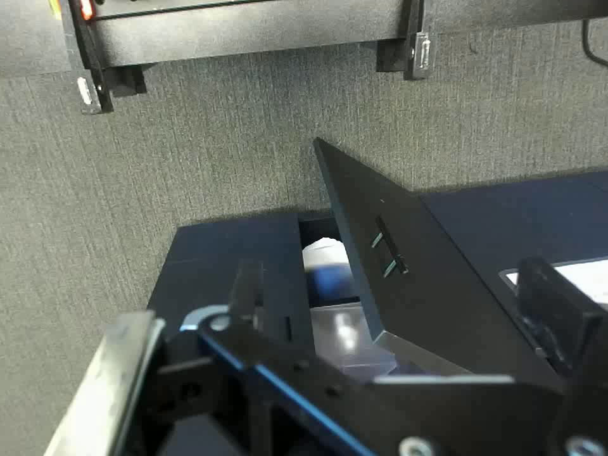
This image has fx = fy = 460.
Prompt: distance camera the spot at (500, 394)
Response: approx. 0.091 m

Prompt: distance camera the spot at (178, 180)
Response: approx. 1.252 m

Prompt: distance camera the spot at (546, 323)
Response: approx. 0.140 m

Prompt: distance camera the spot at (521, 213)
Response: approx. 1.052 m

